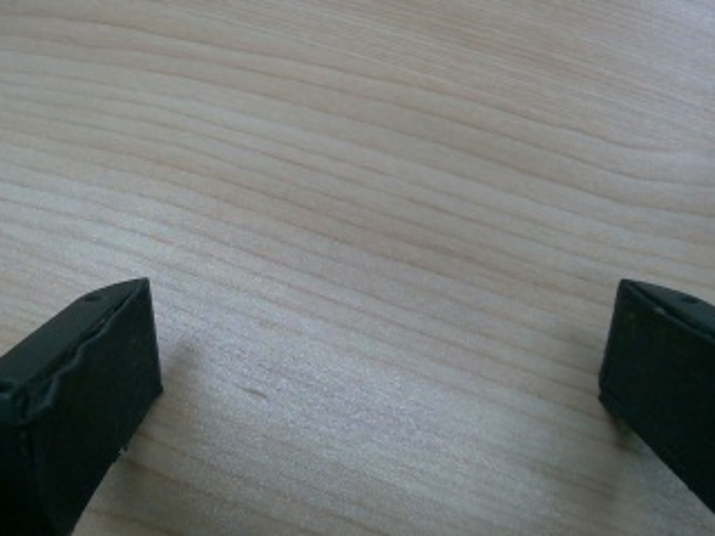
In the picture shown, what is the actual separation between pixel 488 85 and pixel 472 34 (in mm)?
21

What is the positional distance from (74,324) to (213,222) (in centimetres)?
5.3

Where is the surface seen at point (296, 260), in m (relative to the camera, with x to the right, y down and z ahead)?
(-0.014, -0.002, 0.109)

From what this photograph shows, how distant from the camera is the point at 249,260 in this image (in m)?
0.109

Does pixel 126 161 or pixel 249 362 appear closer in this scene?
pixel 249 362

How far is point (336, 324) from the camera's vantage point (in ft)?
0.336

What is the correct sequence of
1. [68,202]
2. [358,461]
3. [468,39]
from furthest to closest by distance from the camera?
[468,39], [68,202], [358,461]

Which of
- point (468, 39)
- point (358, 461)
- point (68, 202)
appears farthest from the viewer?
point (468, 39)

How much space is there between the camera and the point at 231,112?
5.08 inches

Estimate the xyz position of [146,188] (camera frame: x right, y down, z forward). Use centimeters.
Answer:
(-5.2, -1.9, 11.7)

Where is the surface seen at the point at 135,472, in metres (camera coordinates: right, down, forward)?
(-0.041, 0.038, 0.088)

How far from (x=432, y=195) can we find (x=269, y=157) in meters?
0.042

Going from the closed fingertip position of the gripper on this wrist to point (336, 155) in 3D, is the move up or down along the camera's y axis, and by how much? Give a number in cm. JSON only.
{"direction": "up", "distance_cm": 3.5}

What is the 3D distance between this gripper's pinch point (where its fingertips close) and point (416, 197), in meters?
0.026

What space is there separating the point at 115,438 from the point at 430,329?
0.062 metres

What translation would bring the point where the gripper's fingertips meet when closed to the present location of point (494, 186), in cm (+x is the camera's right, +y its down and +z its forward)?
(3.0, -2.6, 0.8)

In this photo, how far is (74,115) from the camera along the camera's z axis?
0.417ft

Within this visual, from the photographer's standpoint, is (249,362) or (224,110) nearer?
(249,362)

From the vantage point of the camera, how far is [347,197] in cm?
11.7

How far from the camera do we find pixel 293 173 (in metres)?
0.120

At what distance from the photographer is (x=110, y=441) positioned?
67 millimetres

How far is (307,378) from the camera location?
97 mm

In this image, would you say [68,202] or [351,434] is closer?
[351,434]

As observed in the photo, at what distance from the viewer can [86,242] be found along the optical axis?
109 millimetres

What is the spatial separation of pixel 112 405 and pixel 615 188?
0.118 m

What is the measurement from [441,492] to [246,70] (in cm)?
11.8

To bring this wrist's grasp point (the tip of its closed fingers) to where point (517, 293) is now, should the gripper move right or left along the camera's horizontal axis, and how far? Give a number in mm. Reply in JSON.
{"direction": "right", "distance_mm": 31}
